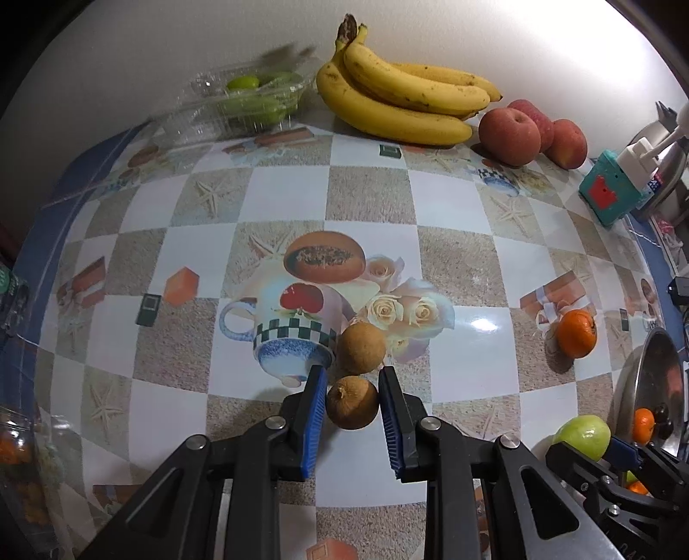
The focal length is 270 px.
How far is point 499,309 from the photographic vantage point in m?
0.167

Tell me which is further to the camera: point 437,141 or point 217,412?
point 437,141

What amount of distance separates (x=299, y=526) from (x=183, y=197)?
0.871 ft

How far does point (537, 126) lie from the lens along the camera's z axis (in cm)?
21.8

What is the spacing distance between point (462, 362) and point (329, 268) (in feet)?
0.345

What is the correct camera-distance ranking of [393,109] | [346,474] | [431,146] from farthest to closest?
[431,146] → [393,109] → [346,474]

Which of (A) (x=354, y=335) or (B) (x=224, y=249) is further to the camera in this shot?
(B) (x=224, y=249)

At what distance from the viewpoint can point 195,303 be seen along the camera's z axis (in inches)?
6.20

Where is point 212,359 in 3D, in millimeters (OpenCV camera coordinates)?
(-84, 35, 145)

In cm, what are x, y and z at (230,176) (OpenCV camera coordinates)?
(-10.6, -11.2, 20.0)

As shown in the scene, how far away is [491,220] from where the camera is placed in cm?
19.7

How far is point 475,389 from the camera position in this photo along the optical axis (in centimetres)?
14.7

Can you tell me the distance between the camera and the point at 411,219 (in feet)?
0.619

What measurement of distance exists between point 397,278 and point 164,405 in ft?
0.579

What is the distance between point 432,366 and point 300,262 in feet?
0.351

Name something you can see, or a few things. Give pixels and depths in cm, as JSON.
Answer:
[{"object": "small brown round fruit", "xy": [352, 409], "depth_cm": 11.2}]

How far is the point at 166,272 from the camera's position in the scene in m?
0.165

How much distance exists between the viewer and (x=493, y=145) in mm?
222
